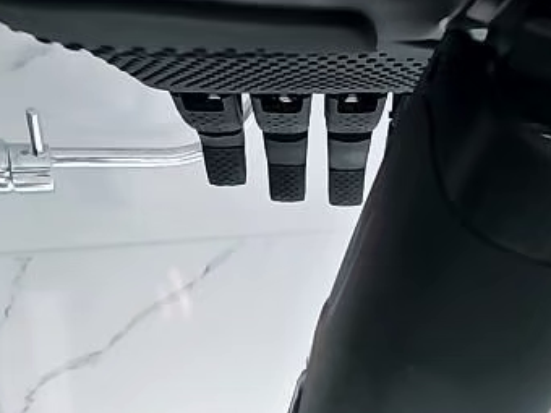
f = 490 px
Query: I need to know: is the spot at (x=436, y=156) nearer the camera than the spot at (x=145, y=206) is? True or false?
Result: true
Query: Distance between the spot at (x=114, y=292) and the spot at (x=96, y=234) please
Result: 3.5 inches
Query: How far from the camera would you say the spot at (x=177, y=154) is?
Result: 25.1 inches
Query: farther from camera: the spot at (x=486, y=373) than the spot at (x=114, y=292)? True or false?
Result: false
